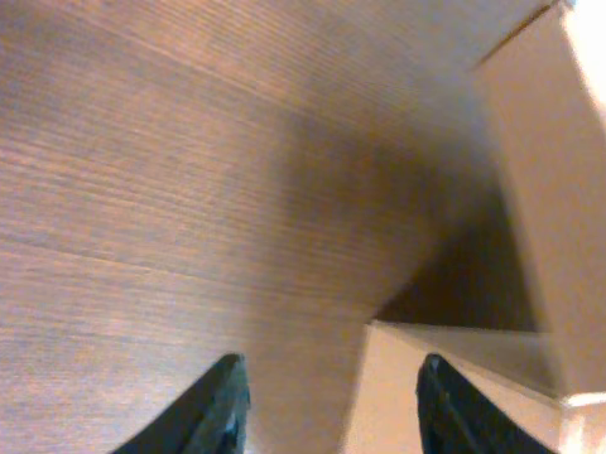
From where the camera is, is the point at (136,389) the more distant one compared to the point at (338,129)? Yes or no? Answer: No
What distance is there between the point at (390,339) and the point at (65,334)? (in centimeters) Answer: 13.4
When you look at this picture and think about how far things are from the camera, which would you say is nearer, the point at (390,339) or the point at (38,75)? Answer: point at (38,75)
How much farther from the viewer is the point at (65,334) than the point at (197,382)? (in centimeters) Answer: 6.9
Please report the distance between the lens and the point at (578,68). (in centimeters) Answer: 13.8
